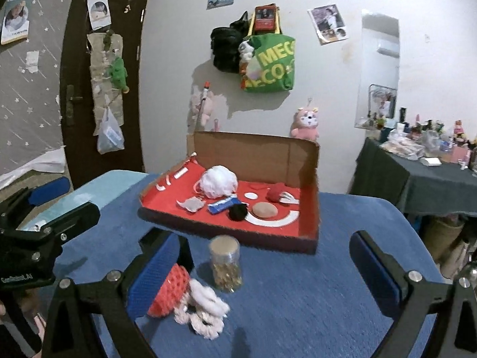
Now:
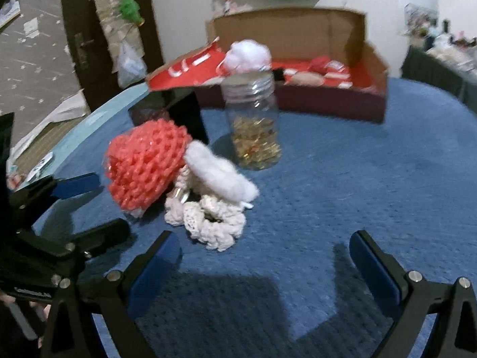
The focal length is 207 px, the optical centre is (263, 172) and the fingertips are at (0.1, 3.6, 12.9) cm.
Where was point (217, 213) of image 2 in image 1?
[209, 321]
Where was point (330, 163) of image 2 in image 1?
[273, 289]
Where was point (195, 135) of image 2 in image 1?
[187, 265]
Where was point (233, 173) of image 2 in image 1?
[216, 298]
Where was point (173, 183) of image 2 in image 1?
[178, 299]
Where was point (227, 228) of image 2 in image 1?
[214, 328]
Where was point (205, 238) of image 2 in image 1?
[203, 333]
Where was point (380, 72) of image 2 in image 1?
[317, 218]
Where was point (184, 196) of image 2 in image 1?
[184, 307]
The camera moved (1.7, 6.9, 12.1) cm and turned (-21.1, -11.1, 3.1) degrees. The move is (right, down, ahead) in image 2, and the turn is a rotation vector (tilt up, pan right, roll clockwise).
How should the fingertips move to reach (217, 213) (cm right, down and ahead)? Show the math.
Match in image 1: (209, 321)
Lens distortion: too large to triangulate
Depth ≈ 12.5 cm
Right of the camera = (x − centre x) × depth ÷ focal length = (217 − 263) × 12.5 ÷ 207 = -2.8 cm
Down from the camera = (y − centre y) × depth ÷ focal length = (213 − 172) × 12.5 ÷ 207 = 2.5 cm
From the fingertips = (right, down, depth) − fingertips = (-2.8, 2.5, 12.5) − (0.1, 3.6, 12.9) = (-2.9, -1.1, -0.4) cm
Is that point where the fingertips would close? maybe
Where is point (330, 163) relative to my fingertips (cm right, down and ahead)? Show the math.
Match in image 1: (273, 289)
Lens distortion: too large to triangulate
Depth ≈ 17.7 cm
Right of the camera ≈ 5.9 cm
Down from the camera ≈ -0.8 cm
From the fingertips = (right, down, depth) − fingertips = (5.9, -0.8, 17.7) − (0.1, 3.6, 12.9) = (5.8, -4.4, 4.8) cm
Is that point where the fingertips would close? no
